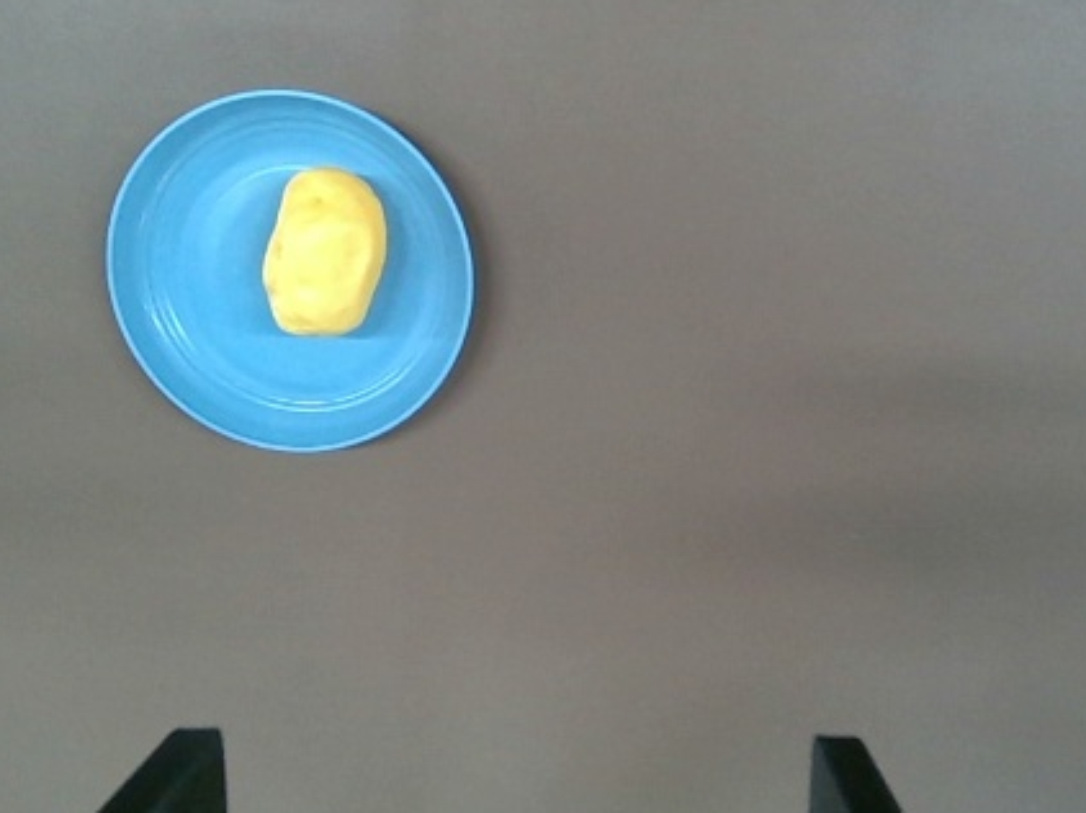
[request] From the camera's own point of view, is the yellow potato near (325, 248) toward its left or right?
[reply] left
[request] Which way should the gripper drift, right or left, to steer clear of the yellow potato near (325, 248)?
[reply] right
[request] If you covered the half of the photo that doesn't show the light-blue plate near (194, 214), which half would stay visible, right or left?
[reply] left
